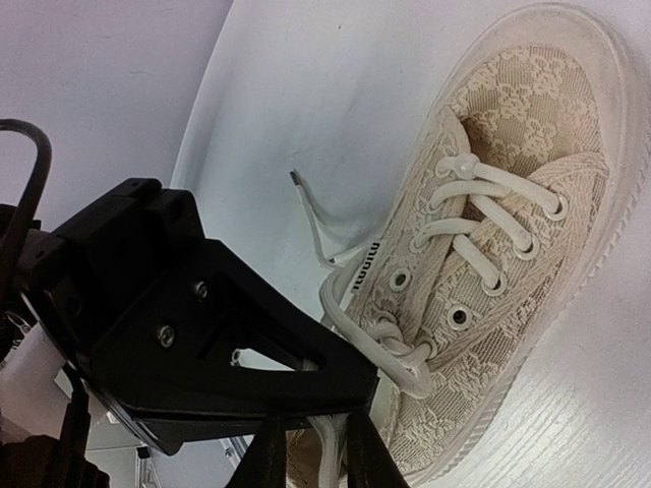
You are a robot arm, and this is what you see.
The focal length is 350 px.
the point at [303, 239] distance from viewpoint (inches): 10.8
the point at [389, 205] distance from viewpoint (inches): 8.3
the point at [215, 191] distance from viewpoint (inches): 16.6
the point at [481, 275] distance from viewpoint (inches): 4.1
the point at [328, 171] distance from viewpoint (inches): 10.2
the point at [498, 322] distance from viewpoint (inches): 3.9
